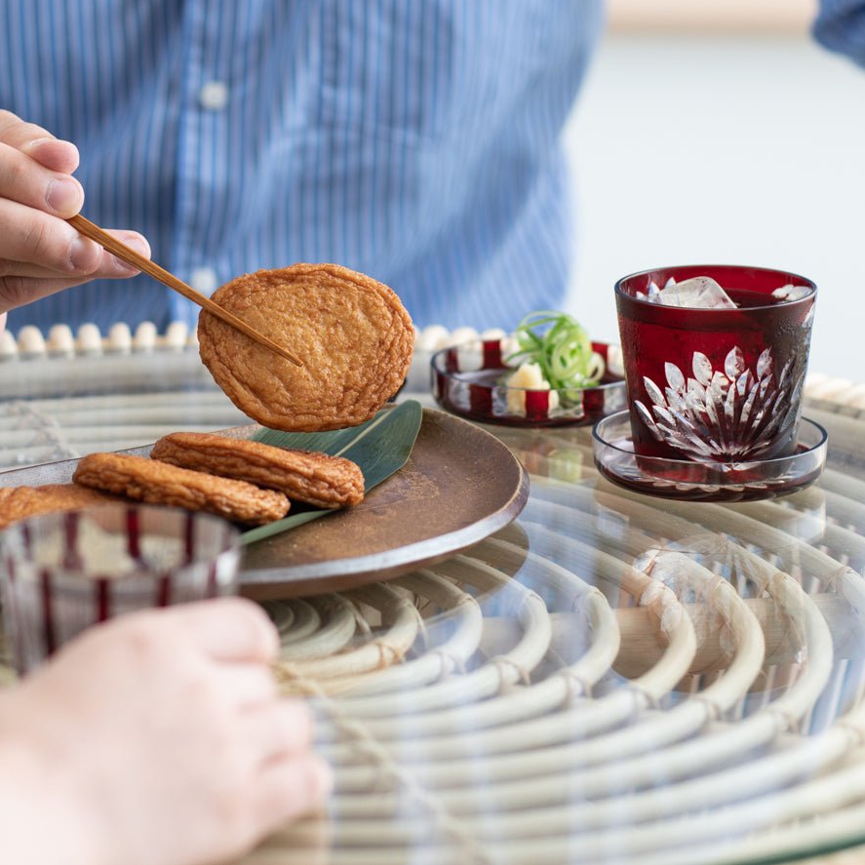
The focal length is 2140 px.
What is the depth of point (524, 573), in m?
0.81
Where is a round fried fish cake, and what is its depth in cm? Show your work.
Position in the image: (315, 334)
Edge pixels: (201, 345), (413, 347)
Apparent size = √((413 − 201)² + (347 − 345)²) = 212 px
Physical size ≈ 8.9 cm
Distance from the camera = focal length × physical size ÷ apparent size = 2140 × 8.9 ÷ 212 = 89.8 cm
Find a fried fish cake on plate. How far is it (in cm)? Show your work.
Position in the image: (180, 488)
Edge pixels: (76, 467), (288, 508)
Apparent size = √((288 − 76)² + (508 − 467)²) = 216 px
Physical size ≈ 7.9 cm
Distance from the camera = focal length × physical size ÷ apparent size = 2140 × 7.9 ÷ 216 = 78.3 cm
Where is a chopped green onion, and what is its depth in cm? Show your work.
Position in the image: (558, 350)
Edge pixels: (519, 323), (599, 380)
Apparent size = √((599 − 519)² + (380 − 323)²) = 98 px
Physical size ≈ 4.6 cm
Distance from the camera = focal length × physical size ÷ apparent size = 2140 × 4.6 ÷ 98 = 100.4 cm
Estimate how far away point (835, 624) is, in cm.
77.3
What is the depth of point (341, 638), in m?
0.75
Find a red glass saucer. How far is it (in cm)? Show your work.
Position in the image: (706, 472)
Edge pixels: (597, 462), (820, 472)
Apparent size = √((820 − 597)² + (472 − 462)²) = 223 px
Physical size ≈ 9.2 cm
Distance from the camera = focal length × physical size ÷ apparent size = 2140 × 9.2 ÷ 223 = 88.3 cm
